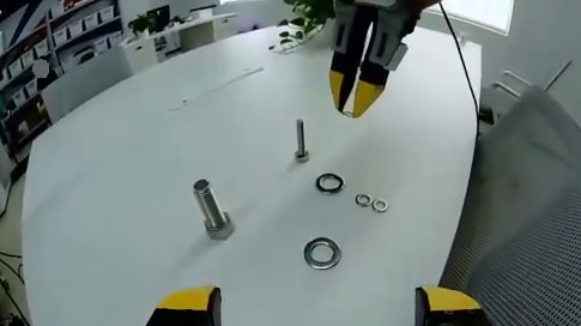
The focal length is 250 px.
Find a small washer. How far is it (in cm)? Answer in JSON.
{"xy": [319, 241], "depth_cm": 25.4}
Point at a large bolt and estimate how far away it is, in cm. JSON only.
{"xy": [218, 223], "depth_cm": 24.8}
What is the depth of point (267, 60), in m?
0.742
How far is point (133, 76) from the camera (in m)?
0.802
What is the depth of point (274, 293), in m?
0.213
